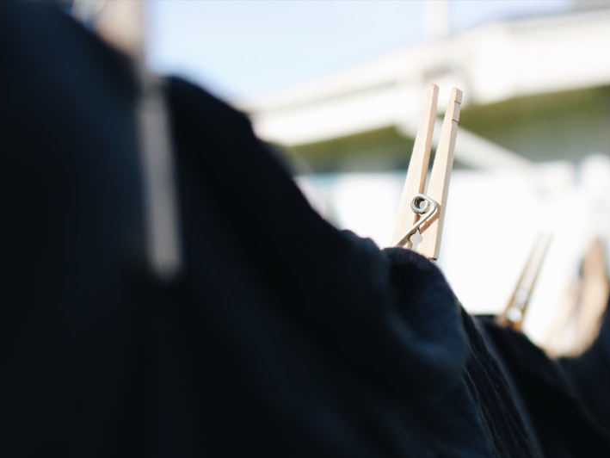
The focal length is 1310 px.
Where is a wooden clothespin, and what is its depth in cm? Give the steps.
Location: (434, 201)
Edge pixels: (415, 250), (452, 89)
Size in the image = sqrt((452 - 415)**2 + (250 - 89)**2) = 165 px
True size ~ 5.2 cm
Depth = focal length * true size / size in the image = 1310 * 5.2 / 165 = 41.3 cm
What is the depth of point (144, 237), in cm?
25.9
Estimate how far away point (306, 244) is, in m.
0.29
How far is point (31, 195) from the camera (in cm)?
25.3
